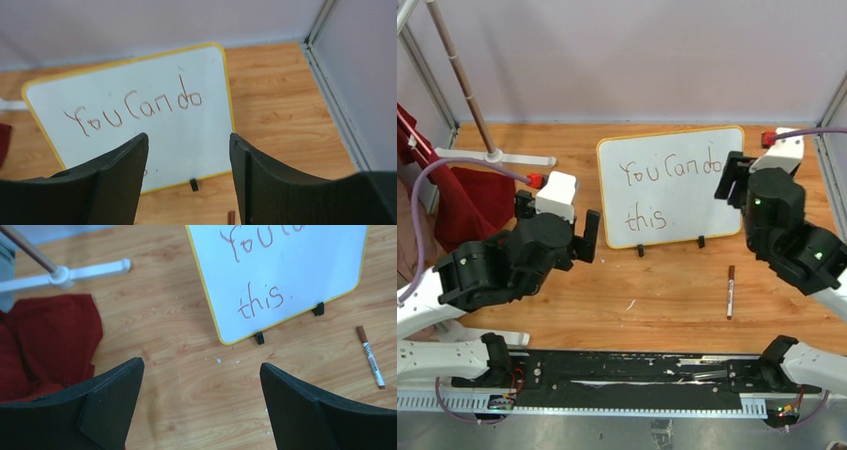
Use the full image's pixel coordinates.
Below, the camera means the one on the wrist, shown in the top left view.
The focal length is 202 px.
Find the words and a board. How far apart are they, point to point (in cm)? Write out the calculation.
Words: pixel (136, 109), depth ≈ 36.5 cm
Board: pixel (117, 79), depth ≈ 34.2 cm
Offset in the image plane ≈ 5.8 cm
Depth offset = 36.5 − 34.2 = 2.3 cm
Distance = √(offset in the image plane² + depth offset²) = √(5.8² + 2.3²) = 6.2 cm
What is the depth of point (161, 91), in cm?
35.8
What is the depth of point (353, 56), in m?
0.525
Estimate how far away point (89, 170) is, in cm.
7.8
